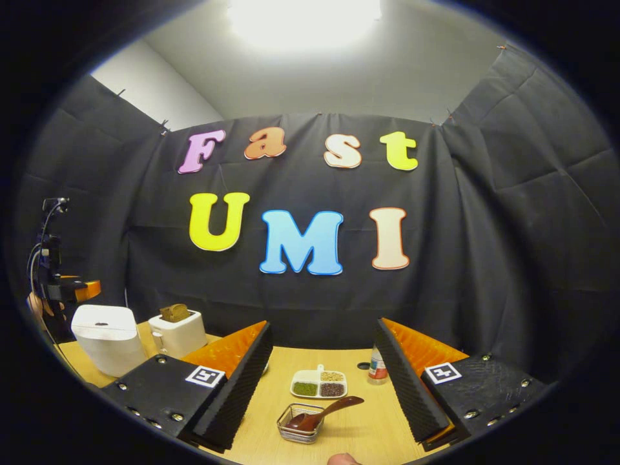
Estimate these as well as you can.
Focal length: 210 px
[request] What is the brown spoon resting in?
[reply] a small wire basket
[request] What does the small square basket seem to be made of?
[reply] metal wire
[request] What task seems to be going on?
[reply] handling food items, perhaps scooping with a spoon
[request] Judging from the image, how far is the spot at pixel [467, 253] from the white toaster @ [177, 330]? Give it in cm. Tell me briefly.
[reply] About 112.4 cm apart.
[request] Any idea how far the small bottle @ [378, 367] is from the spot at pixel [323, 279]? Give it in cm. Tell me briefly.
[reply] They're about 50.7 cm apart.
